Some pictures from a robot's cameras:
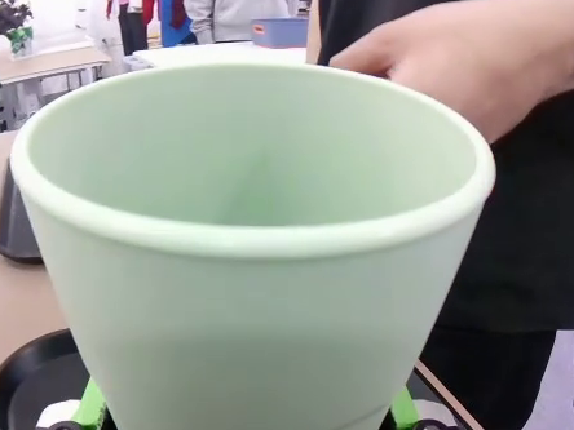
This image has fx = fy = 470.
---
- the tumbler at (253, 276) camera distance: 0.052 meters
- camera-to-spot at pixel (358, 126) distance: 0.111 meters
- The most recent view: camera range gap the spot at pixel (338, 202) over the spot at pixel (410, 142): 0.021 meters
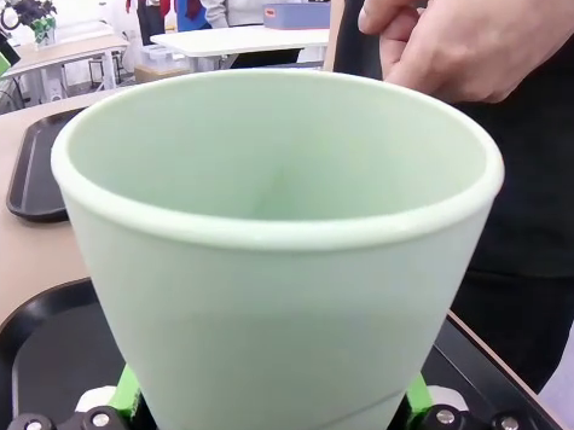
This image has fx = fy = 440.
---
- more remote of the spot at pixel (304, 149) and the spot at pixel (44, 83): the spot at pixel (44, 83)
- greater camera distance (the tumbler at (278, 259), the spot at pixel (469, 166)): the spot at pixel (469, 166)
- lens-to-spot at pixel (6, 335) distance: 0.224 meters
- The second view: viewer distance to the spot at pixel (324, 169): 0.121 meters
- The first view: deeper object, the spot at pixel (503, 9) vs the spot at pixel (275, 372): the spot at pixel (503, 9)
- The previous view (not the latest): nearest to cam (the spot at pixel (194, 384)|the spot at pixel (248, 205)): the spot at pixel (194, 384)
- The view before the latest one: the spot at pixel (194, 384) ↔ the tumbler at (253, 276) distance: 0.024 meters
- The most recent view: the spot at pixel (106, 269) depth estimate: 0.063 meters
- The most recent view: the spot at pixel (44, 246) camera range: 0.330 meters
